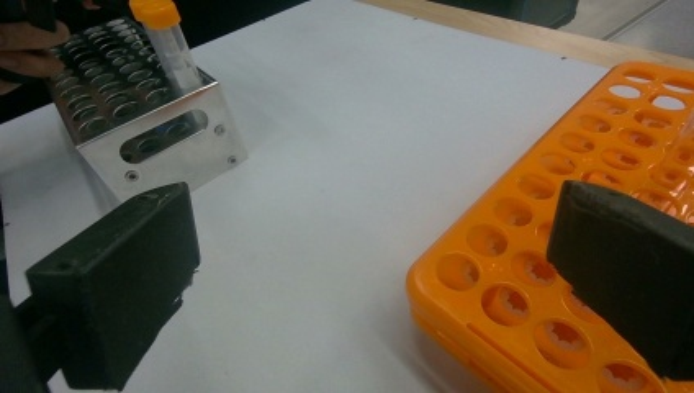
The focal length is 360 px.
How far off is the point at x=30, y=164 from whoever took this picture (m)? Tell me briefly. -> Along the camera's viewing axis, the point at x=30, y=164 is 0.350 m out.
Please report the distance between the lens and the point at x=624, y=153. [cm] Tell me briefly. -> The depth of the point at x=624, y=153 is 19.0 cm.
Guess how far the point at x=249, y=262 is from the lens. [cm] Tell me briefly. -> The point at x=249, y=262 sits 23.4 cm from the camera.
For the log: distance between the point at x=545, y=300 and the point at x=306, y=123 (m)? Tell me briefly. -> The point at x=306, y=123 lies at a distance from the point at x=545, y=300 of about 0.253 m.
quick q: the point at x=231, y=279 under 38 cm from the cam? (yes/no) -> yes
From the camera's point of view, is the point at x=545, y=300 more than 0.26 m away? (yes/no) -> no
